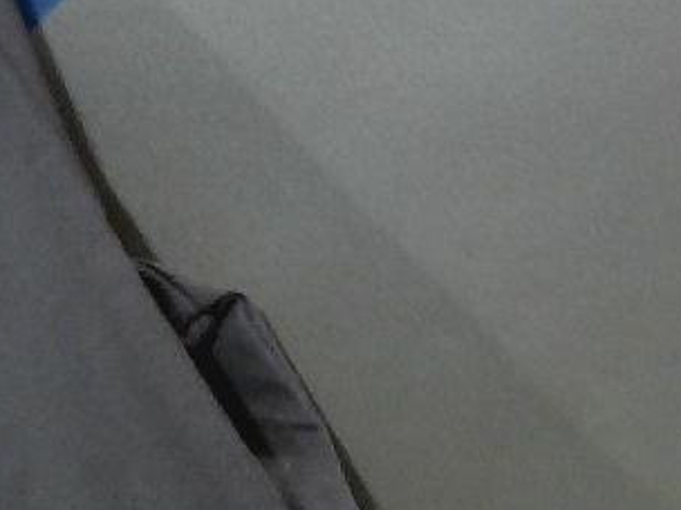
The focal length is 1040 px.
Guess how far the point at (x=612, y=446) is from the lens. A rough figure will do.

About 19 cm

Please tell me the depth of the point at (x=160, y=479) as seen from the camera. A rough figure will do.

About 20 cm

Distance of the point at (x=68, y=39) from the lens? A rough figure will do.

About 22 cm

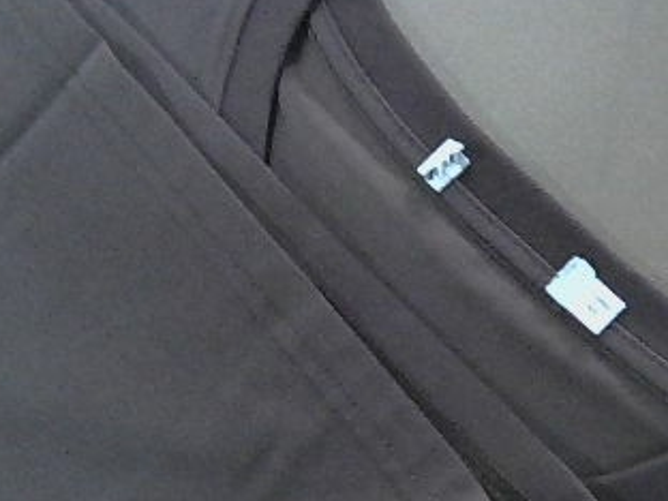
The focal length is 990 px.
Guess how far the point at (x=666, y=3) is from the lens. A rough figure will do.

About 26 cm

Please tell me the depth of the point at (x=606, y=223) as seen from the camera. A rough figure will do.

About 27 cm

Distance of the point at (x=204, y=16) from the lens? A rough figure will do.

About 31 cm

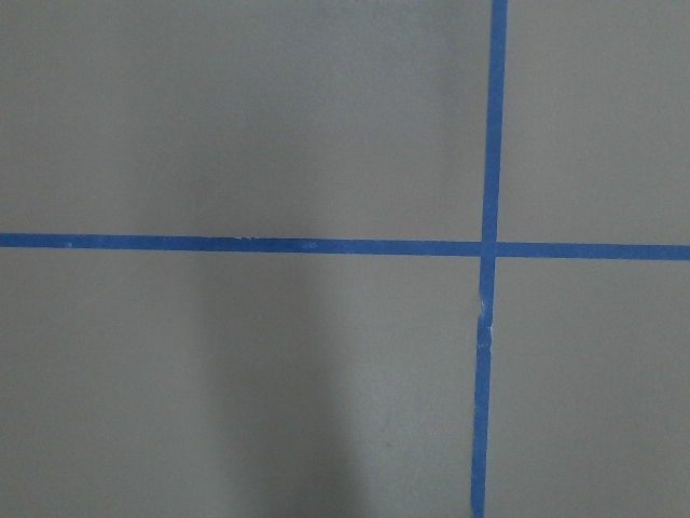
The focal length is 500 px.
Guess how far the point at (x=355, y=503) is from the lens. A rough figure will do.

About 36 cm

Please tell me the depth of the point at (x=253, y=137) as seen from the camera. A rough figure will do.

About 34 cm

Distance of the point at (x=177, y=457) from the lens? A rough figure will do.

About 36 cm

